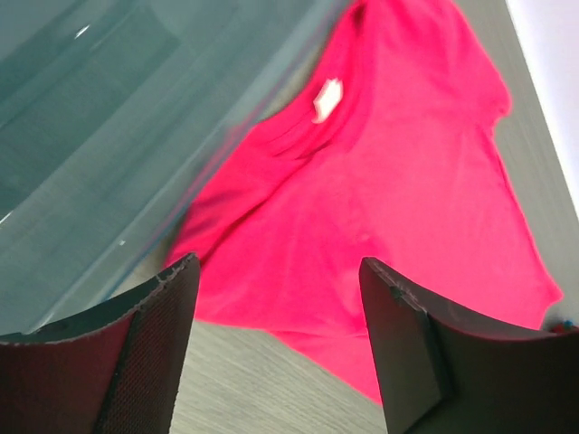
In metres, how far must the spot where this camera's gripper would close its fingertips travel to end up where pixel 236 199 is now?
0.109

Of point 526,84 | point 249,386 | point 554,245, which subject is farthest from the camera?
point 554,245

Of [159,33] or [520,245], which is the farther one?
[520,245]

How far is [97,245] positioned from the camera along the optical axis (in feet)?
0.686

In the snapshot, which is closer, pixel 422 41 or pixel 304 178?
pixel 304 178

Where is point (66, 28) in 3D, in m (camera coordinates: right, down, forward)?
(-0.123, -0.105, 0.193)

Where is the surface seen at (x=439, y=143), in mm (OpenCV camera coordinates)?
(169, -86, 401)

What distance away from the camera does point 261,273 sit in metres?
0.266

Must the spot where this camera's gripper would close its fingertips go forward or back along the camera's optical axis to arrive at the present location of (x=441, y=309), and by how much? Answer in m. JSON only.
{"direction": "back", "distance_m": 0.062}

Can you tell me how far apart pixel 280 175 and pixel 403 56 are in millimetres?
200

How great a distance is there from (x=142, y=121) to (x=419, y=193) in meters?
0.287

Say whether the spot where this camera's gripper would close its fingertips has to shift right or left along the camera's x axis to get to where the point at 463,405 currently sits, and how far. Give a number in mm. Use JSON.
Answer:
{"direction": "right", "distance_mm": 37}

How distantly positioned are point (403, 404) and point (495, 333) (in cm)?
4.5

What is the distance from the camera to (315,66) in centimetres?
29.4

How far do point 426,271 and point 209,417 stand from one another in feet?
0.890

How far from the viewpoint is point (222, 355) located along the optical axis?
26.1 cm

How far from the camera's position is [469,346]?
65 mm

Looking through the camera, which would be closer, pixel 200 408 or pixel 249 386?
pixel 200 408

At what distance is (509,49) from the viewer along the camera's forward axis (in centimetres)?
48.5

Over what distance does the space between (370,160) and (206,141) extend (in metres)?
0.163

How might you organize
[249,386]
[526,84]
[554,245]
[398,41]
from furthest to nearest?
[554,245]
[526,84]
[398,41]
[249,386]

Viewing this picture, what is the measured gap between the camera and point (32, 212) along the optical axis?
189mm

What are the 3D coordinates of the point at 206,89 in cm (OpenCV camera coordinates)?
(-5.7, -8.9, 24.2)

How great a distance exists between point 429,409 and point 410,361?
0.52 inches

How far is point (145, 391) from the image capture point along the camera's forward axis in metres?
0.090

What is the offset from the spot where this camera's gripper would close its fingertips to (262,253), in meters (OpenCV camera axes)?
(-0.017, 0.008, 0.115)

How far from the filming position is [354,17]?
1.011ft
